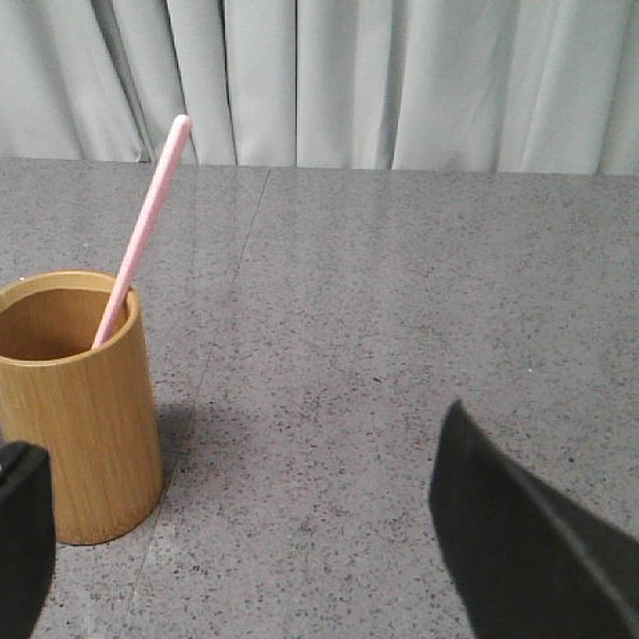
> Say the bamboo holder at <73, 400> is blown leftward. Does it drift toward the edge or the middle of the image?
the edge
> Which side edge of the image is the bamboo holder at <73, 400> close to, left or right?
left
